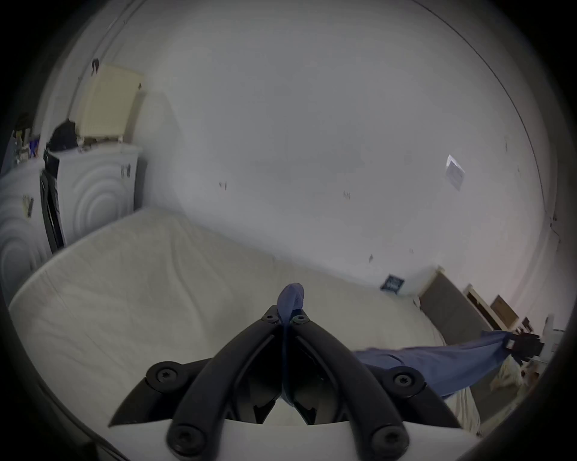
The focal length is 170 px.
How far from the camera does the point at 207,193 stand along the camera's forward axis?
0.90m

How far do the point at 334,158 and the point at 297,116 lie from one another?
11.23 inches

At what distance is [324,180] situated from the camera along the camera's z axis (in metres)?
0.85

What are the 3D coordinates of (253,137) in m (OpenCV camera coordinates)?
(-0.183, -0.485, 0.789)

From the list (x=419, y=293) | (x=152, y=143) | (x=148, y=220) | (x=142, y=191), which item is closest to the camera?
(x=148, y=220)

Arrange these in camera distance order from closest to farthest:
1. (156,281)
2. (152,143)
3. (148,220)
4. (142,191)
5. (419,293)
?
(156,281) < (148,220) < (152,143) < (142,191) < (419,293)

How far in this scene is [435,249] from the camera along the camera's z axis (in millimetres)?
947

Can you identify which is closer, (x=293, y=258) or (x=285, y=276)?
(x=285, y=276)

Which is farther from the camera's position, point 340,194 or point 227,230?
point 227,230

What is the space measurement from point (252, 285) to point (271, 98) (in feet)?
2.98

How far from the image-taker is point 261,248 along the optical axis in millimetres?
956

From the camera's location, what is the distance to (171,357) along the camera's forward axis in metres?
0.27

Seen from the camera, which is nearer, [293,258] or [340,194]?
[340,194]

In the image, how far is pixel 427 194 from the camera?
82.2 cm

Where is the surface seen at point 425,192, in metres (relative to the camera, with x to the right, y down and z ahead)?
(0.838, -0.242, 0.819)

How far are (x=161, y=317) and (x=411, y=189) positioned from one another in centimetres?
127.9

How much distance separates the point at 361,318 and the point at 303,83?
120.8 cm

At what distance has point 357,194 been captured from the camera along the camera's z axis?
2.828 feet

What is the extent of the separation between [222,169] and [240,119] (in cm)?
29.4

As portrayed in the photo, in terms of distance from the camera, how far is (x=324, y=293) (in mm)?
781

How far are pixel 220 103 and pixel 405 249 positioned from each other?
1430 millimetres

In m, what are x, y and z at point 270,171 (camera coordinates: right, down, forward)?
(-0.093, -0.312, 0.848)

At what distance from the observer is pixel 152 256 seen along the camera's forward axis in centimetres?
52.0
